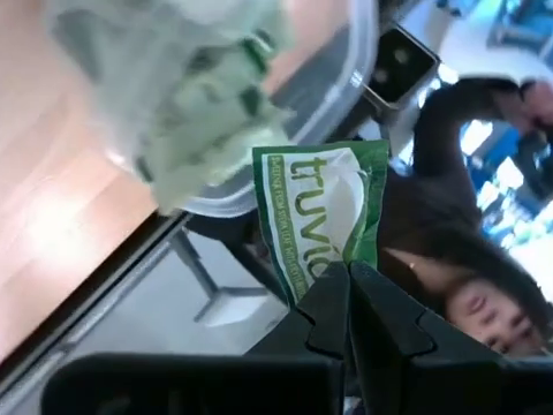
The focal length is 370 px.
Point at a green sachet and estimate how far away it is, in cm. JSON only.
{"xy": [318, 182], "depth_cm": 10.4}
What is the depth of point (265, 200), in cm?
10.5
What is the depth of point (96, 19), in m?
0.096
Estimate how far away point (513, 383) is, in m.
0.035
